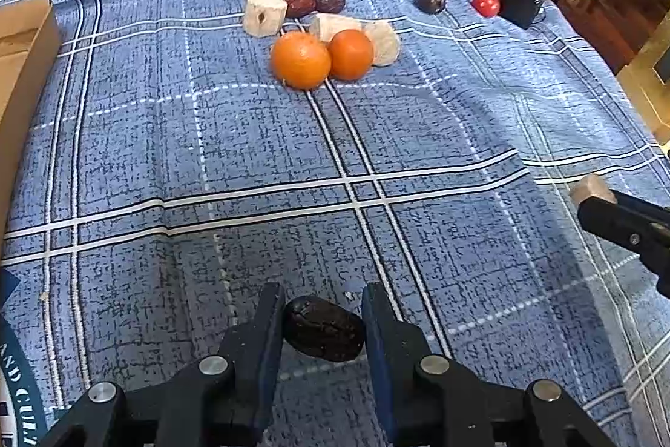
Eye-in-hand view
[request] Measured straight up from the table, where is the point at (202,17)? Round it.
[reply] Its height is 0 cm.
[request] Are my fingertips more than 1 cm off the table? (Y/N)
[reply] Y
